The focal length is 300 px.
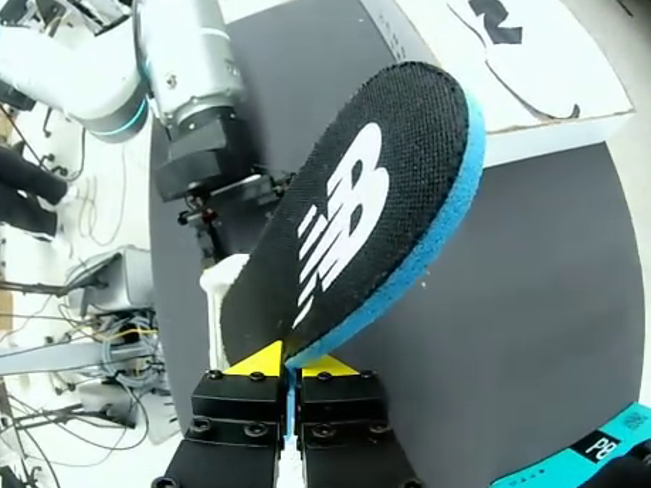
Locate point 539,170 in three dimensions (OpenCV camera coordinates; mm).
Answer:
(273, -88, 300)

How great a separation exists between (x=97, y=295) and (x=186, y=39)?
3.557 ft

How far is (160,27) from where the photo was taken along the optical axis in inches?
8.48

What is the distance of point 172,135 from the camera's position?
0.844ft

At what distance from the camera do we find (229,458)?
0.198ft

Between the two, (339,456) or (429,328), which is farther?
(429,328)

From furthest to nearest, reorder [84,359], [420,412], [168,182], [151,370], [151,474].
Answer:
[151,474]
[151,370]
[84,359]
[420,412]
[168,182]

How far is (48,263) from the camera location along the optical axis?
143.8cm

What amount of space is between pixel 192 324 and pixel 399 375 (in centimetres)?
26.3

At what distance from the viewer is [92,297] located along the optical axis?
2.958 feet

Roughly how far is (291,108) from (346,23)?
0.185 metres

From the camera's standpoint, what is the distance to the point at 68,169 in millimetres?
1525

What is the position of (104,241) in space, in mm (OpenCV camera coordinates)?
(-1215, -5, 1333)

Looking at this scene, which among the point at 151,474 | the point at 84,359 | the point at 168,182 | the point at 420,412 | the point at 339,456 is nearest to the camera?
the point at 339,456

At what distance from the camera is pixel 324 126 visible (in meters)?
0.358

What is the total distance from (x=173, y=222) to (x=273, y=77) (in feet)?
0.834

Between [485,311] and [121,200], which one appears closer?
[485,311]

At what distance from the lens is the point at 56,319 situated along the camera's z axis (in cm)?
136.7

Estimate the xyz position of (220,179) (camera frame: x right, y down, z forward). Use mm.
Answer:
(-89, -55, 241)

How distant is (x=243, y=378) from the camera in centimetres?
8.6

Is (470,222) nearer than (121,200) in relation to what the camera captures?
Yes

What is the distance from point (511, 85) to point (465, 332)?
12.59 inches

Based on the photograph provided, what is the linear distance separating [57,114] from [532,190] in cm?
326.5
